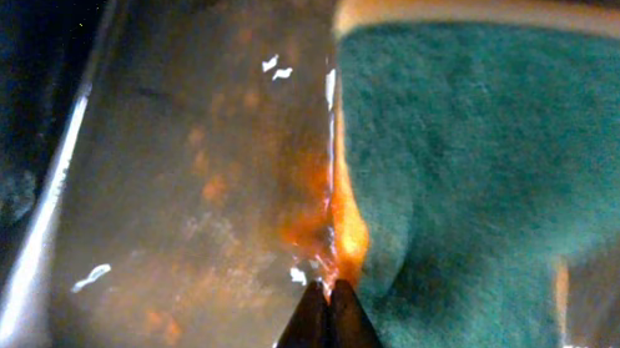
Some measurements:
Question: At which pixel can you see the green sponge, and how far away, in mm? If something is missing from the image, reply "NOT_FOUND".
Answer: <519, 185>, 98 mm

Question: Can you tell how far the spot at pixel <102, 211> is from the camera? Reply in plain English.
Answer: Approximately 114 mm.

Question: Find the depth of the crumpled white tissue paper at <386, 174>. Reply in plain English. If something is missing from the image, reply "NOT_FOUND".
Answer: NOT_FOUND

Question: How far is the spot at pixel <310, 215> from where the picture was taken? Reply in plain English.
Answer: Estimated at 108 mm.

